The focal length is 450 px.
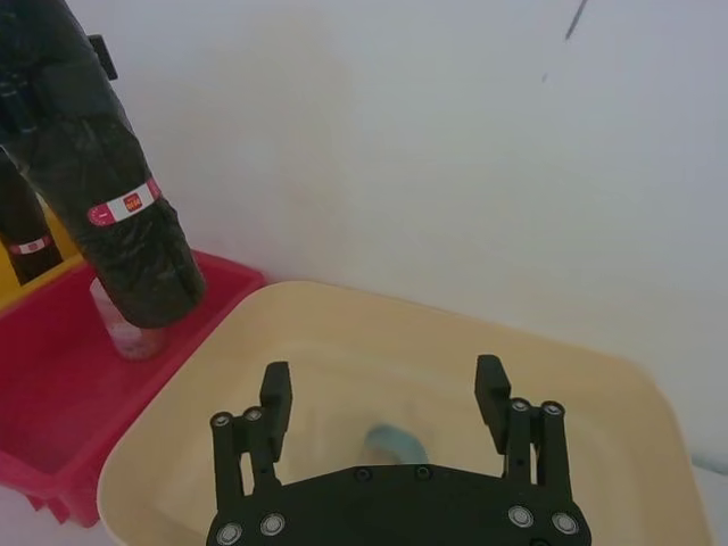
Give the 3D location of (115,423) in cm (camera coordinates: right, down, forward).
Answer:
(-16.9, 10.1, 29.8)

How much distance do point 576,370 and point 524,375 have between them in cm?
4.2

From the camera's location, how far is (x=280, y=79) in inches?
13.25

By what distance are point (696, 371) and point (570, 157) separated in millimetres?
205

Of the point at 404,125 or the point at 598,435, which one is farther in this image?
the point at 598,435

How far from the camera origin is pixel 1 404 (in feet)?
1.246

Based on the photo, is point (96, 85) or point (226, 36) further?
point (226, 36)

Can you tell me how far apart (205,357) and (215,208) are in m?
0.154

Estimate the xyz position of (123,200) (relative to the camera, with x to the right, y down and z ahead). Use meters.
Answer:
(-0.105, -0.031, 0.192)

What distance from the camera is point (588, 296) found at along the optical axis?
34.5 cm

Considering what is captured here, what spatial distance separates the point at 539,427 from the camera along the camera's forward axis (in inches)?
5.67

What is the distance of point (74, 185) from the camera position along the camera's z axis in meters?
0.178

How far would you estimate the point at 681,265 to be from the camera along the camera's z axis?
0.309 metres

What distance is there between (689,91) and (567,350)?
0.203m

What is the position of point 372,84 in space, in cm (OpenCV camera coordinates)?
(0.5, -13.3, 31.3)

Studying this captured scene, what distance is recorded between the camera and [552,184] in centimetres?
30.9

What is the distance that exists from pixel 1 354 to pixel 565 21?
0.492 m

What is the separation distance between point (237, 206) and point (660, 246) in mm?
348

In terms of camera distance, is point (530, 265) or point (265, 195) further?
point (265, 195)

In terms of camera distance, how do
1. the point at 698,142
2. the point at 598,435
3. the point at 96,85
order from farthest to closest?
1. the point at 598,435
2. the point at 698,142
3. the point at 96,85

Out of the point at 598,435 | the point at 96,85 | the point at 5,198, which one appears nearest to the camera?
the point at 96,85

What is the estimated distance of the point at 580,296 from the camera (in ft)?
1.140

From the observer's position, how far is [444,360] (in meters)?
0.412
